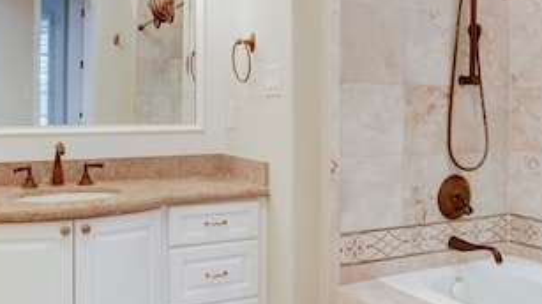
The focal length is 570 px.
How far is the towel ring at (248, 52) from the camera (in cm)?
262.2
